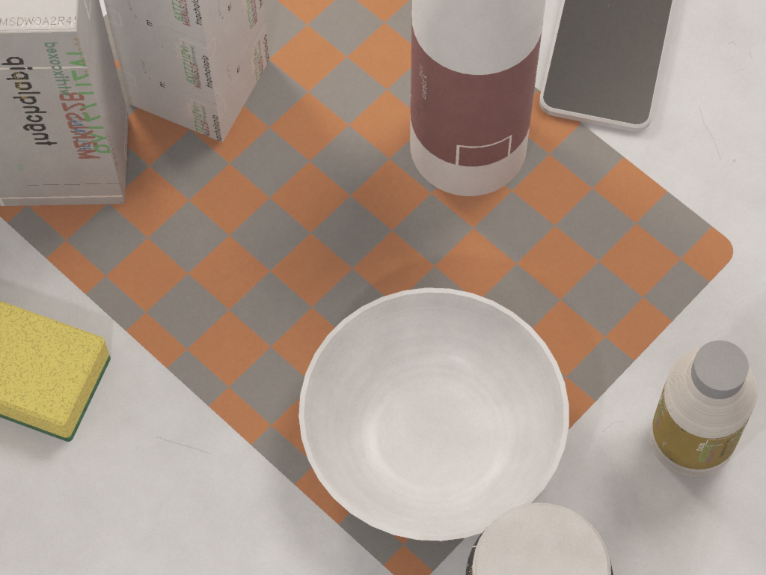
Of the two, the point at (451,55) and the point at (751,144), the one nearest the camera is the point at (451,55).
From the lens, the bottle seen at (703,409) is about 1.077 m away.
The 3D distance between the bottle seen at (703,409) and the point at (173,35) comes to 0.383 m.
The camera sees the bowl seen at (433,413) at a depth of 1.169 m.
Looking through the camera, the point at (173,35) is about 1.152 m away.
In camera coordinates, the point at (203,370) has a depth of 1.186 m.
